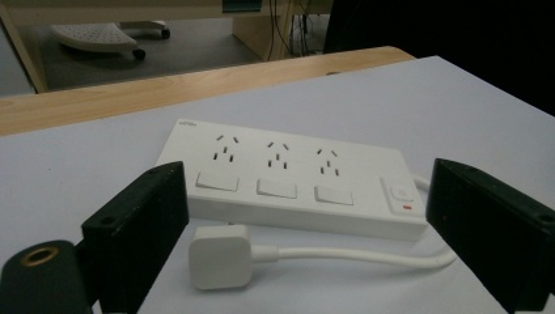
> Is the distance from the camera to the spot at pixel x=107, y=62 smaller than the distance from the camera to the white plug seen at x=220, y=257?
nope
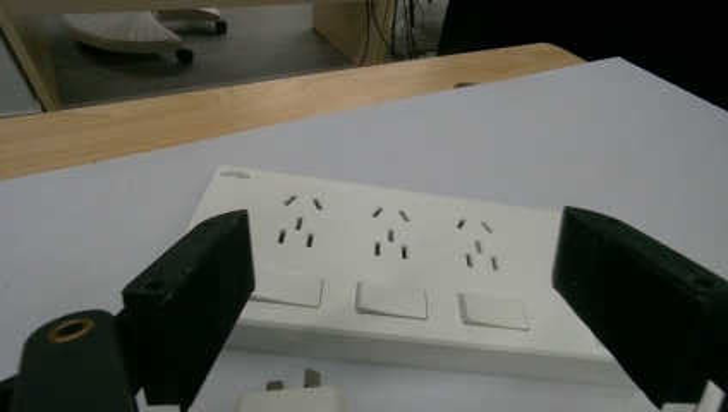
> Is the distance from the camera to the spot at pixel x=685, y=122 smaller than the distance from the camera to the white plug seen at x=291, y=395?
nope
